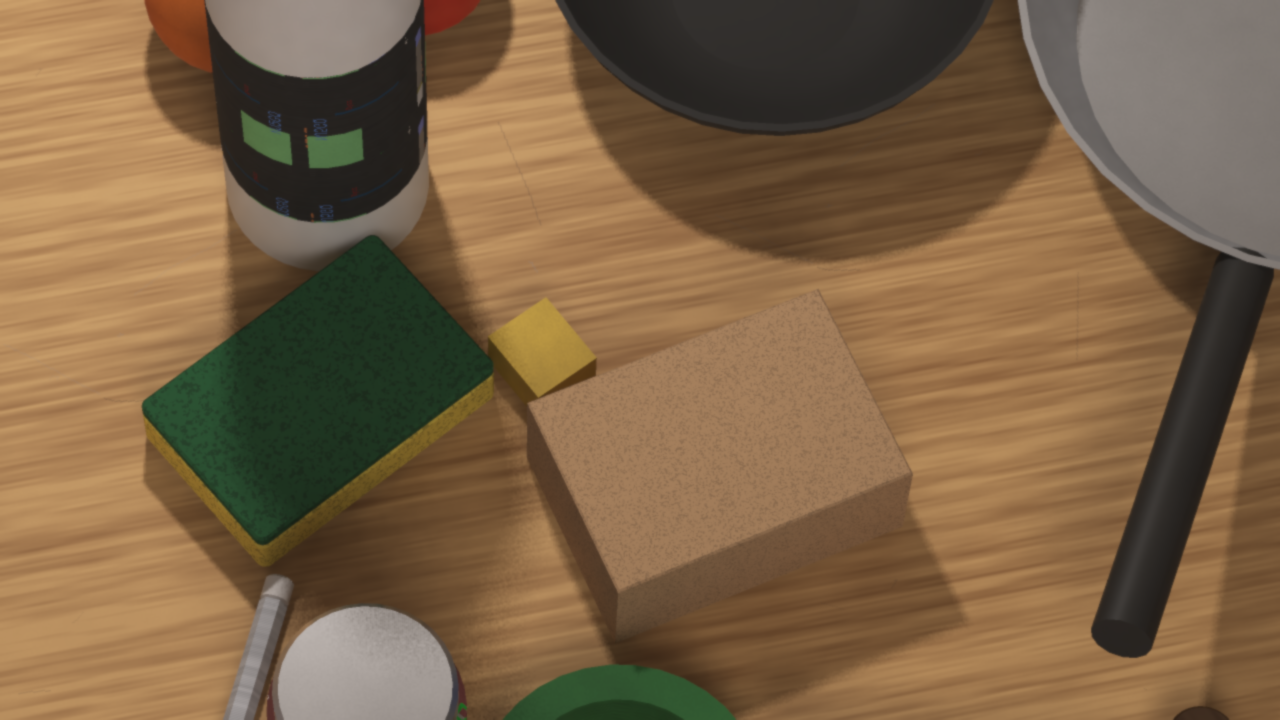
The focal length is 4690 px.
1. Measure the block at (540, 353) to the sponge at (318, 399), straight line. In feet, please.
0.3 feet
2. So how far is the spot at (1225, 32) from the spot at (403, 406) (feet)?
1.2 feet
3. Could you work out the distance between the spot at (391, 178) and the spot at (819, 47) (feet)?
0.6 feet
